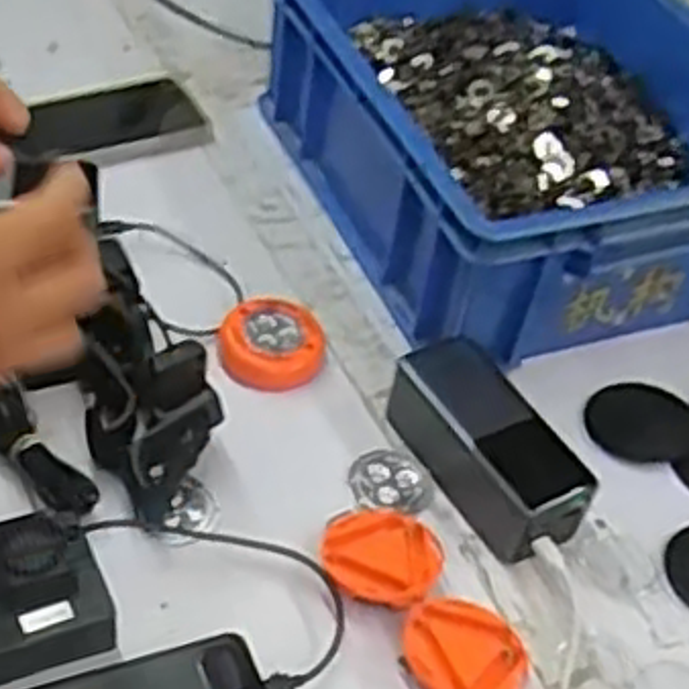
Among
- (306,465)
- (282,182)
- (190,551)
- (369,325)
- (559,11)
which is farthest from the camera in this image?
(559,11)

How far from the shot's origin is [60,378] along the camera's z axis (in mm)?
716

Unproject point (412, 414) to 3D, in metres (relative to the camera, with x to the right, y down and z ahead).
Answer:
(0.041, 0.044, 0.729)

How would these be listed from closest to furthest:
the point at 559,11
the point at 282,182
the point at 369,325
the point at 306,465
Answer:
the point at 306,465 → the point at 369,325 → the point at 282,182 → the point at 559,11

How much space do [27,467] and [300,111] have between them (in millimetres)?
394

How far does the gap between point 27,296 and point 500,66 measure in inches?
21.76

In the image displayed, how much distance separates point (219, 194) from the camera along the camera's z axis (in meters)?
0.88

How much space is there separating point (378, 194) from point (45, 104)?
265 millimetres

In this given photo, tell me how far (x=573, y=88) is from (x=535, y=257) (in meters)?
0.22

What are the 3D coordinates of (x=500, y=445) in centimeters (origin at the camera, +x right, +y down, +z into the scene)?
(8.6, 5.7, 67.2)

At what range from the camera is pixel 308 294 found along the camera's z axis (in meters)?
0.81

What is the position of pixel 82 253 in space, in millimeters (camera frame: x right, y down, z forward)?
(-102, -35, 453)

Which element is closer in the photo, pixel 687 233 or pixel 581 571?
pixel 581 571

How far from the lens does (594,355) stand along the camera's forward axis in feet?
2.64

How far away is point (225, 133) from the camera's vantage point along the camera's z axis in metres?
0.93

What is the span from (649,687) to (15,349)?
1.259 feet

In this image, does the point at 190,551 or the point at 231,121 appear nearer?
the point at 190,551

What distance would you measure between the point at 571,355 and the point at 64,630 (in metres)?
0.40

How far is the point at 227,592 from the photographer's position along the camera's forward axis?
2.032ft

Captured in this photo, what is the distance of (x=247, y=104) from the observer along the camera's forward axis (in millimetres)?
975

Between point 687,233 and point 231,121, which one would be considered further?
point 231,121

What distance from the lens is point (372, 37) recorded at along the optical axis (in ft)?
3.12

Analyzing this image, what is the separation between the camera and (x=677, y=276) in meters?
0.81
